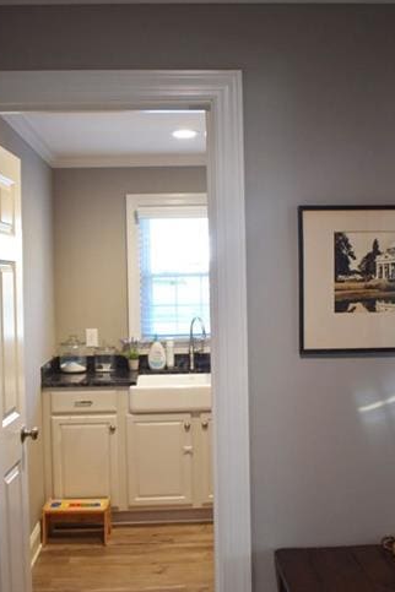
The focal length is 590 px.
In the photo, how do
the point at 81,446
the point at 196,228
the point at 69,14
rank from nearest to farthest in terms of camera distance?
the point at 69,14
the point at 81,446
the point at 196,228

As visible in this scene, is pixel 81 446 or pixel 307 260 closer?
pixel 307 260

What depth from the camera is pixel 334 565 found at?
1.80 metres

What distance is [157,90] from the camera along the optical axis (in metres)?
1.88

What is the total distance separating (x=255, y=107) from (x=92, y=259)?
2.85m

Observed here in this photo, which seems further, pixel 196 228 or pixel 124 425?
pixel 196 228

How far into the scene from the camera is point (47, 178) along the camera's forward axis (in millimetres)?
4319

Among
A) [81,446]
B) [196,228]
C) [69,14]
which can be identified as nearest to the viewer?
[69,14]

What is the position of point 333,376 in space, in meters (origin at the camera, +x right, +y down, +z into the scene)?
(0.44, 0.26, 1.93)

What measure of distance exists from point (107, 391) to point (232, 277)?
2249 mm

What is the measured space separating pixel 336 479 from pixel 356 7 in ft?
5.02

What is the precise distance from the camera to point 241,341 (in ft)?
6.19

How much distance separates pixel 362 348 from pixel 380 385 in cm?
14

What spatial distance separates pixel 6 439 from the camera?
240cm

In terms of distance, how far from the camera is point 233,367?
1888mm

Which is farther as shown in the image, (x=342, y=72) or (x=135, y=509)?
(x=135, y=509)

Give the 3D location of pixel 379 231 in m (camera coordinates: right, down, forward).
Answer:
(0.59, -0.21, 1.90)

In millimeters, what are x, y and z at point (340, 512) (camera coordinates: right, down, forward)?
(468, 709, 1939)

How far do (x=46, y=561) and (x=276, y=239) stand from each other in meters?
2.66

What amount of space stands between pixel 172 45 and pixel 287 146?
19.1 inches

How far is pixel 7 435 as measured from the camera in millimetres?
2421

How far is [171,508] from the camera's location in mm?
3977

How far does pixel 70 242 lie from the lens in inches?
179
